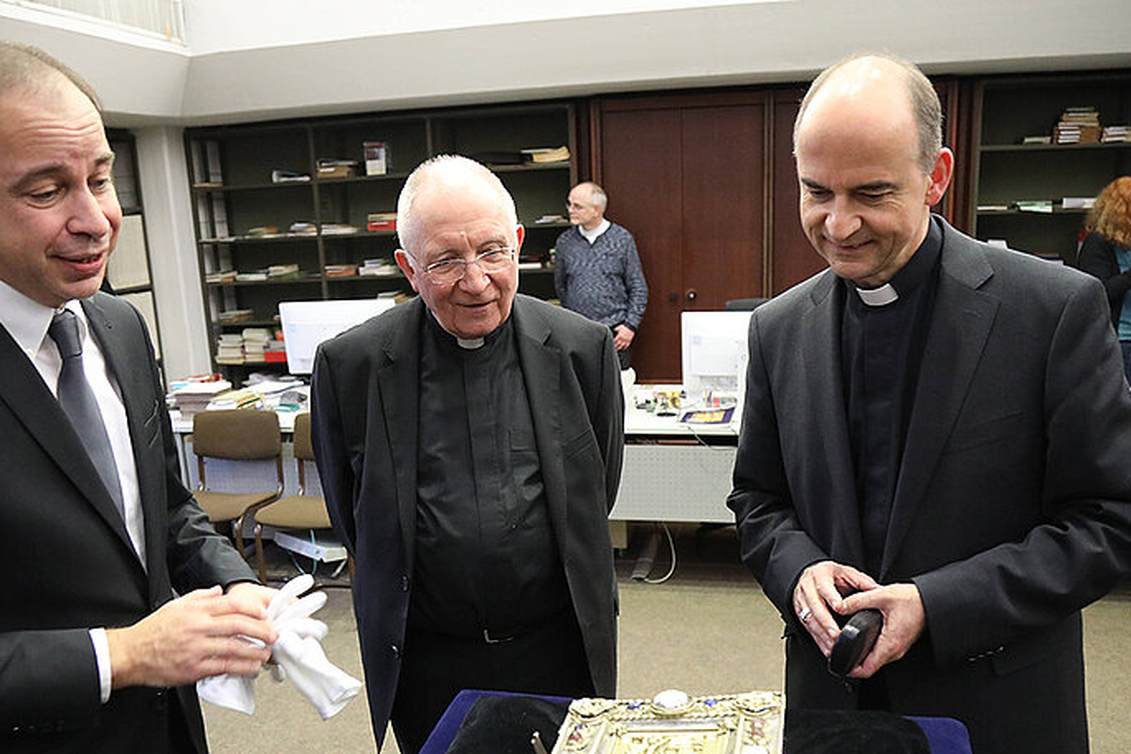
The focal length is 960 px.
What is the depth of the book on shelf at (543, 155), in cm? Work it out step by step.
Edges: (521, 153), (569, 150)
Physical span: about 33.9 cm
Span in pixels = sqrt((569 - 521)^2 + (153 - 150)^2) = 48 px
Depth = focal length * physical span / span in pixels = 960 * 33.9 / 48 = 678.0 cm
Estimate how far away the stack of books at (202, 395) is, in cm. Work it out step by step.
Edges: (176, 410), (228, 381)
Physical span: about 30.4 cm
Span in pixels = sqrt((228 - 176)^2 + (410 - 381)^2) = 60 px
Depth = focal length * physical span / span in pixels = 960 * 30.4 / 60 = 486.4 cm
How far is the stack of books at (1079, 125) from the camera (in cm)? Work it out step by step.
Edges: (1053, 129), (1102, 129)
Physical span: about 31.3 cm
Span in pixels = 1102 - 1053 = 49 px
Depth = focal length * physical span / span in pixels = 960 * 31.3 / 49 = 613.2 cm
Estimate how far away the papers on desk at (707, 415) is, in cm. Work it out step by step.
Edges: (681, 415), (734, 415)
Physical span: about 24.3 cm
Span in pixels = 734 - 681 = 53 px
Depth = focal length * physical span / span in pixels = 960 * 24.3 / 53 = 440.2 cm
